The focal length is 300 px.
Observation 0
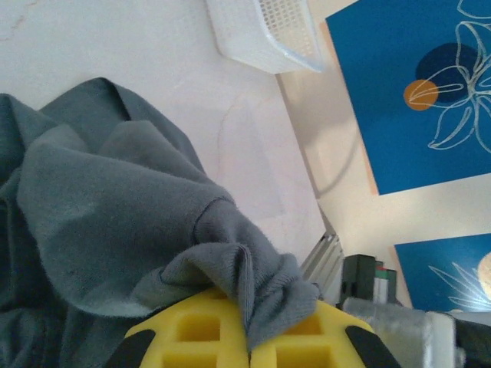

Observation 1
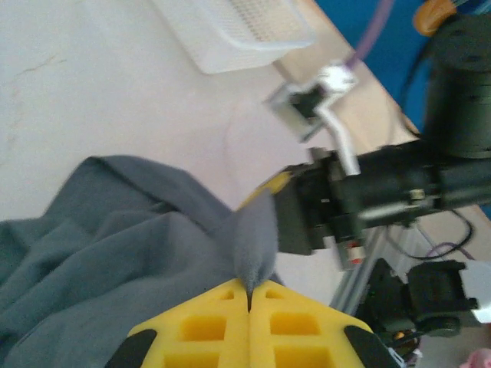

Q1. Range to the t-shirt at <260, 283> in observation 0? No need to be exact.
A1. 7 cm

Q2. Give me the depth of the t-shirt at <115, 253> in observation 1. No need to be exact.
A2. 24 cm

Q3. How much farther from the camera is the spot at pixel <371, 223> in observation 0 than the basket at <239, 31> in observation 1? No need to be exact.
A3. 9 cm

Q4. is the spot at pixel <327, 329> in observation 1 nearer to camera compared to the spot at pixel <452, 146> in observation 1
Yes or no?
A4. Yes

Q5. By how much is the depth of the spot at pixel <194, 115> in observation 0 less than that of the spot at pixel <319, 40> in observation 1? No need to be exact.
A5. 23 cm

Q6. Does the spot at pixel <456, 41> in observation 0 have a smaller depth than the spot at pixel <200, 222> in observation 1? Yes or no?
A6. No

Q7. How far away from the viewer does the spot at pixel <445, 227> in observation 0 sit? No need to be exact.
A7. 64 cm

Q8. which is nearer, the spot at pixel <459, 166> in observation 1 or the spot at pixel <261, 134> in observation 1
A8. The spot at pixel <459, 166> in observation 1

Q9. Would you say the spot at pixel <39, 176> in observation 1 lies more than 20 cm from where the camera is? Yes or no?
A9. Yes

